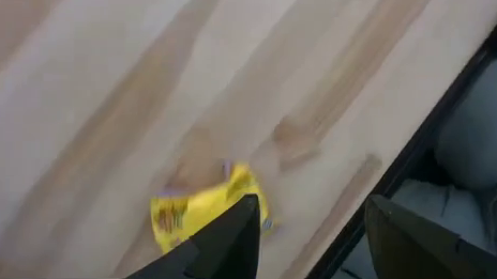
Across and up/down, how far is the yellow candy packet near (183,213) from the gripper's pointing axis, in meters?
left by 0.069 meters, down by 0.051 meters

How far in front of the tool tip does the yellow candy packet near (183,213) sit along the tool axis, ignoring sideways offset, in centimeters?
about 8.4 centimeters

